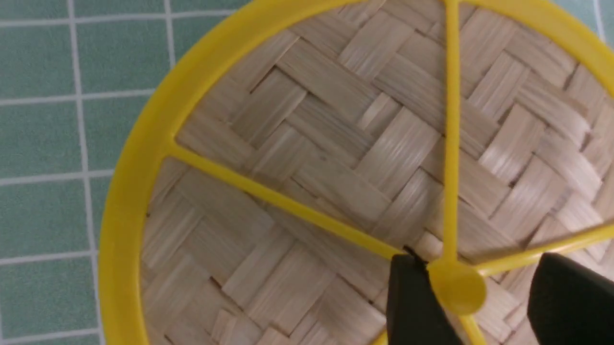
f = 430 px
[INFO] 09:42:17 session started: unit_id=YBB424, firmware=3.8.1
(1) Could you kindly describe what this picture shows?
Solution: Two dark gripper fingers are on either side of a yellow knob where yellow spokes meet, inside a round yellow frame with a woven tan surface, over a green surface with white grid lines.
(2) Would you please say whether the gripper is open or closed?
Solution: The gripper is partly open, with a gap between its two dark fingers.
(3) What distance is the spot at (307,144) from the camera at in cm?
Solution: ~15.5 centimetres
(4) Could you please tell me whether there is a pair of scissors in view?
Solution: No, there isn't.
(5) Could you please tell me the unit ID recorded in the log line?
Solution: It is YBB424.
